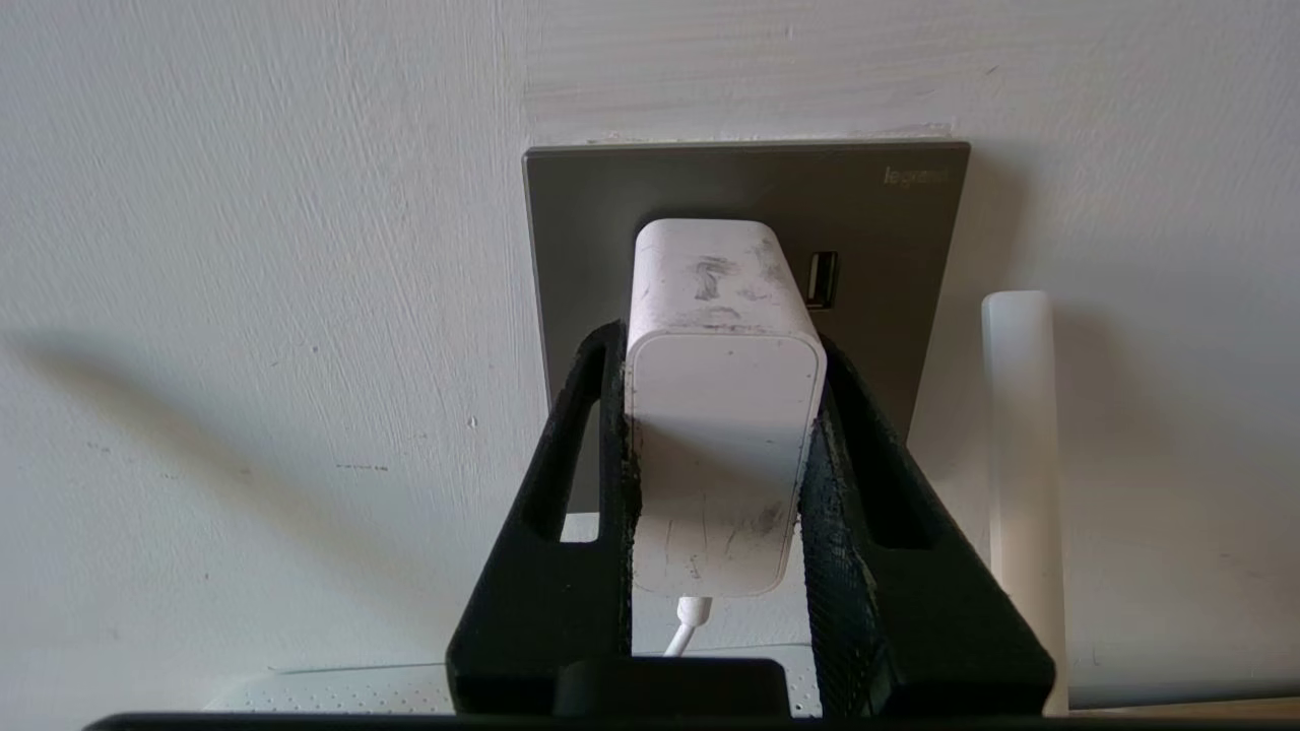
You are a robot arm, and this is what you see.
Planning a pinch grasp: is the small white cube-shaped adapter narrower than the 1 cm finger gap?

nope

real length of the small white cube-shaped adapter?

That's around 7.1 cm.

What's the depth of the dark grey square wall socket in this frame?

That's 12.9 cm.

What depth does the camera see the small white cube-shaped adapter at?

10.1 cm, roughly.

